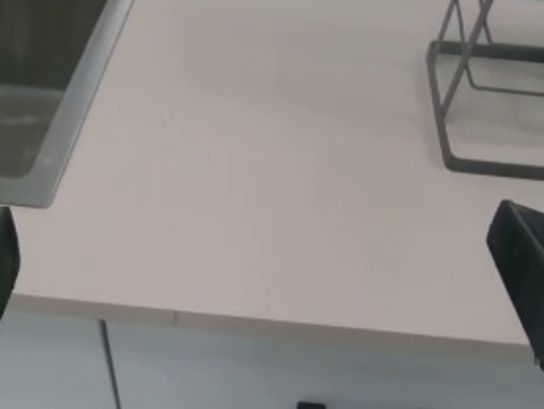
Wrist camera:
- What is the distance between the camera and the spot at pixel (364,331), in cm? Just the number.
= 32.7
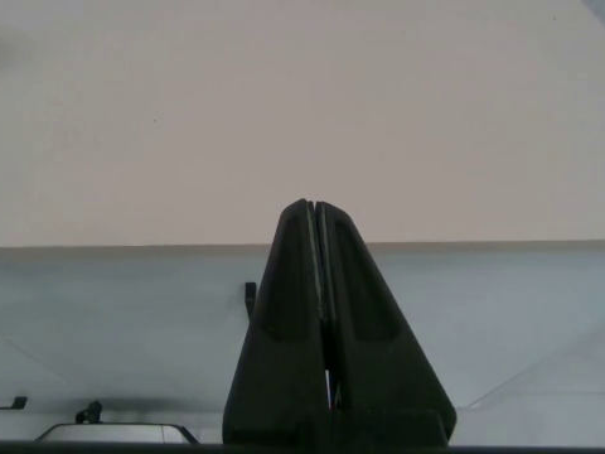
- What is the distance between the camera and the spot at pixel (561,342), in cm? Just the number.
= 55.1
